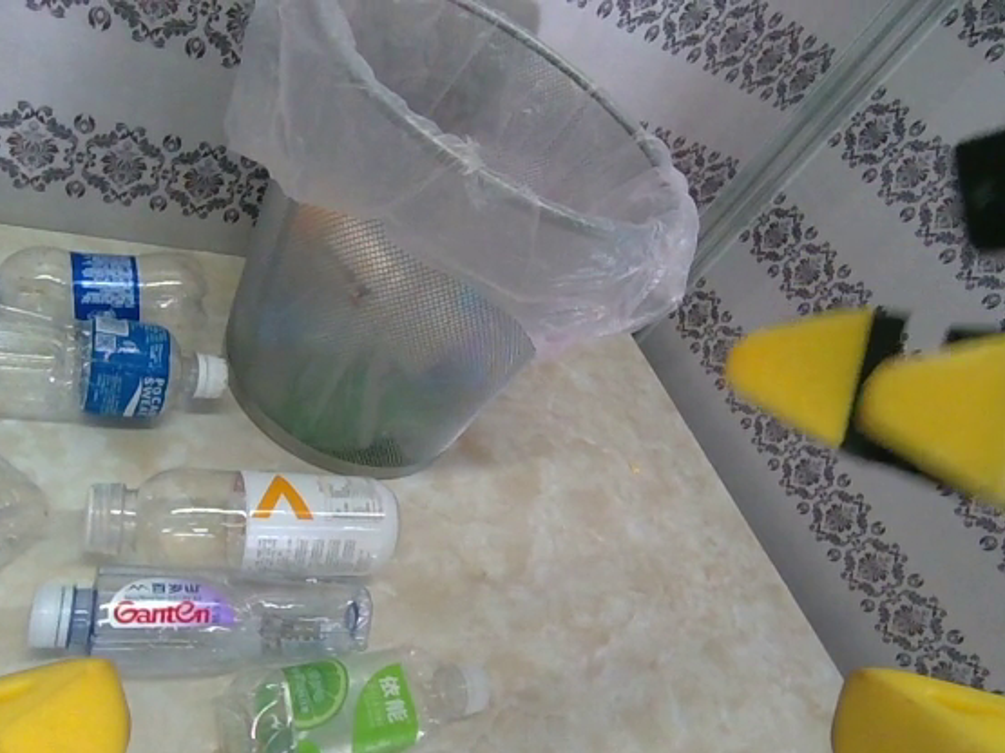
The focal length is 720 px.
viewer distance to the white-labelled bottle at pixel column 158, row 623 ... 0.370m
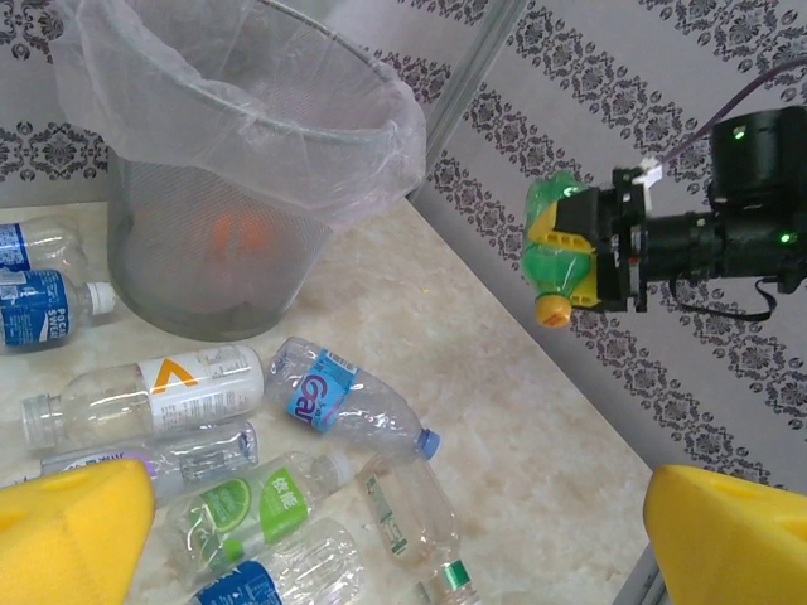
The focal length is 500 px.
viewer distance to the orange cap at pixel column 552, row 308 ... 0.432m
